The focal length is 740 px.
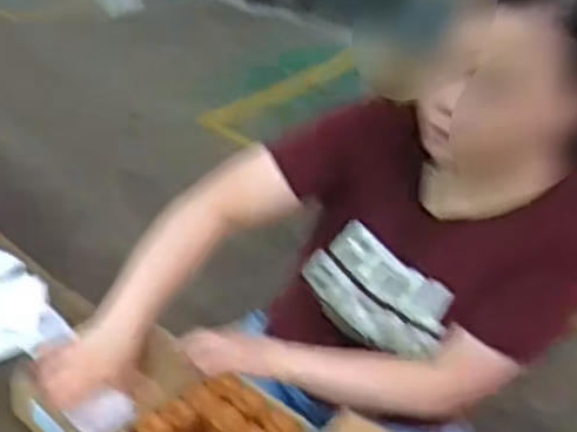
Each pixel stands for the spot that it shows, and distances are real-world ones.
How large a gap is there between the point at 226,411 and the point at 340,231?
287 millimetres

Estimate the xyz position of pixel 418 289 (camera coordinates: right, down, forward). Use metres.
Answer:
(0.151, 0.093, 0.977)

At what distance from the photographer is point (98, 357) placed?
84.7 centimetres

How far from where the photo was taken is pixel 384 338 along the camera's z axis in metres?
1.009

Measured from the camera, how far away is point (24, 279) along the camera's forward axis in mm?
1017

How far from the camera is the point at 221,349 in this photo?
949mm

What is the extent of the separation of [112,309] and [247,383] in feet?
0.609

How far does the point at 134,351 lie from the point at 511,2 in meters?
0.545

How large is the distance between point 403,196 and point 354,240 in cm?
7.9

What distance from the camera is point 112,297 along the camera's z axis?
35.20 inches

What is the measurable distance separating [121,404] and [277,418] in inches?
7.39

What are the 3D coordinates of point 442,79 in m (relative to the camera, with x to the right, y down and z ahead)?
(0.159, -0.148, 0.919)

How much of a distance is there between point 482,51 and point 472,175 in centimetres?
14.1

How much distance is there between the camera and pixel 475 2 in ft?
2.923

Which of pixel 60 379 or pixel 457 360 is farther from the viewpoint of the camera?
pixel 457 360

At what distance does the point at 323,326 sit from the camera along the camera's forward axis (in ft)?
3.602

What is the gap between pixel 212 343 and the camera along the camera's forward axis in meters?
0.950

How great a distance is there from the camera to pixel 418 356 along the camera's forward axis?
999mm

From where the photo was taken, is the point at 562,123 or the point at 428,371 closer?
the point at 562,123

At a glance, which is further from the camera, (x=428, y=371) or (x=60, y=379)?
(x=428, y=371)

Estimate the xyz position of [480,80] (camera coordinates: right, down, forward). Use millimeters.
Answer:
(193, -141, 897)
